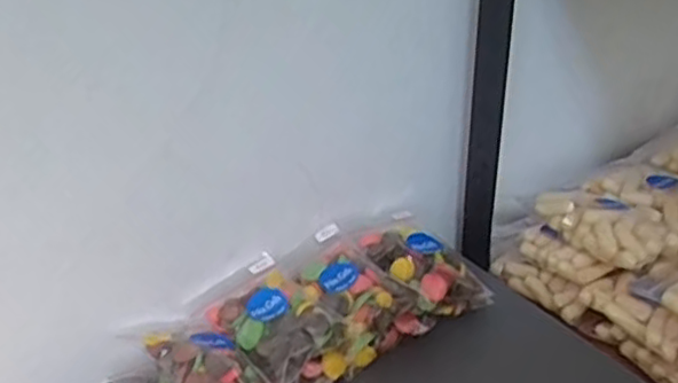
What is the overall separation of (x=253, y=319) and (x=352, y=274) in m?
0.081

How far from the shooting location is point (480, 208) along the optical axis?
2.069ft

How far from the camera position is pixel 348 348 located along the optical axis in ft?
1.686

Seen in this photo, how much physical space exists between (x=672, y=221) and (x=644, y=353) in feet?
0.380

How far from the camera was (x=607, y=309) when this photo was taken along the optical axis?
1.862ft

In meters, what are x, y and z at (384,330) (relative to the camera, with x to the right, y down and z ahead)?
(0.033, 0.100, 0.533)

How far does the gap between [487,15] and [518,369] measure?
0.257 meters

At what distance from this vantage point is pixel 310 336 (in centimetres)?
48.9

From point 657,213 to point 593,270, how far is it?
0.259ft

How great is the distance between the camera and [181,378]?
467 mm

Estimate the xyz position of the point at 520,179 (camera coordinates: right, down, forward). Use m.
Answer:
(0.198, -0.013, 0.804)

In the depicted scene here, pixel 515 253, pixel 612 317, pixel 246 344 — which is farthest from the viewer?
pixel 515 253

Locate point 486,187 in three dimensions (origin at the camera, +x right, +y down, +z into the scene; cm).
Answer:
(12.3, -0.3, 61.9)

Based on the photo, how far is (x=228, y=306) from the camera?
0.527 m

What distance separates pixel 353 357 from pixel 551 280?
197 mm

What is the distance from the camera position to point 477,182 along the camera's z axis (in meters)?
0.621

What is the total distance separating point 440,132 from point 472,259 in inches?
4.66

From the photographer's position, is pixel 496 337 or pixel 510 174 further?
pixel 510 174

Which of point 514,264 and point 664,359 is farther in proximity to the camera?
point 514,264

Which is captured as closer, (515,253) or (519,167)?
(515,253)

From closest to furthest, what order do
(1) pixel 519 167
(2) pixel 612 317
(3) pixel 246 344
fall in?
(3) pixel 246 344 < (2) pixel 612 317 < (1) pixel 519 167

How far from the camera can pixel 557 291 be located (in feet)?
1.997

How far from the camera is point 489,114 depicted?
0.586 m
